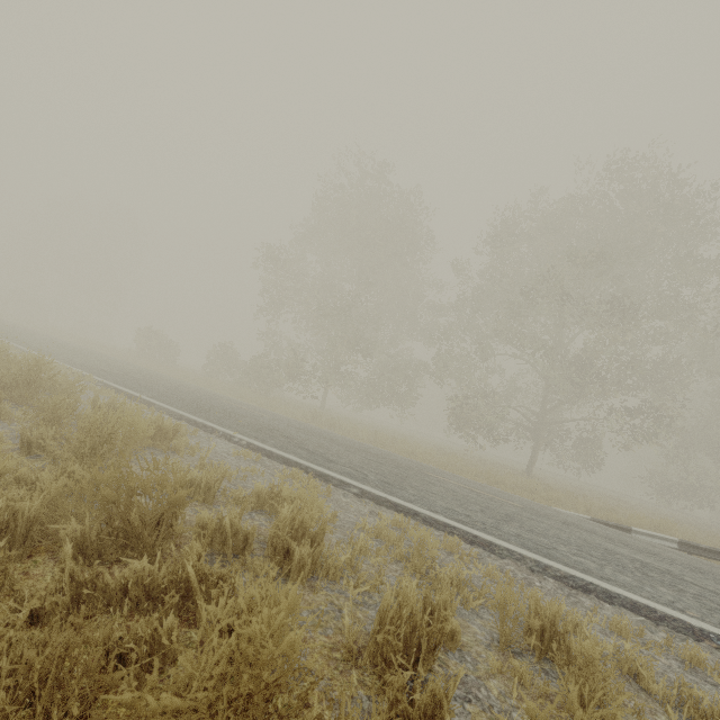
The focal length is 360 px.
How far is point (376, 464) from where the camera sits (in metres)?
8.03

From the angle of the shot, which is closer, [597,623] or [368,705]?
[368,705]

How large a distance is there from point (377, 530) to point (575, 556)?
3122 millimetres

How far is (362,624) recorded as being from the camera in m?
2.15

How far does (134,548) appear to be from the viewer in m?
2.50

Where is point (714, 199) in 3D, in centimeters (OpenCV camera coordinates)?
(1755, -793, 1780)

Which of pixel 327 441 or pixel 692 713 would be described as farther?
pixel 327 441

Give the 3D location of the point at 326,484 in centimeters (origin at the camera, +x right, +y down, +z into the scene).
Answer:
(-53, 199, 578)

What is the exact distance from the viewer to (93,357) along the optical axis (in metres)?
14.7

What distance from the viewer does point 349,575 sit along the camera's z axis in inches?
116

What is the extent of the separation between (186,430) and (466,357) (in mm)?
18659

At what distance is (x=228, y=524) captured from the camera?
2643mm

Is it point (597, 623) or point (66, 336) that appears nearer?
point (597, 623)

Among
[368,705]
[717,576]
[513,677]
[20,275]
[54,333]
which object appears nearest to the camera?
[368,705]

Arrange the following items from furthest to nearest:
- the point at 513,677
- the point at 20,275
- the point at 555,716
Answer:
the point at 20,275 > the point at 513,677 > the point at 555,716

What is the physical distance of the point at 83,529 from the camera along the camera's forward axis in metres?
2.34

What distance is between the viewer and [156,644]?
1730mm

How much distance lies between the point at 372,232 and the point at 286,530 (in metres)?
21.8

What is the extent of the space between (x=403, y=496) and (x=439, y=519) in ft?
2.62

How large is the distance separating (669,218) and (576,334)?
7.23 metres

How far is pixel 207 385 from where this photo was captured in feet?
66.8

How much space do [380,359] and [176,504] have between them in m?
21.1
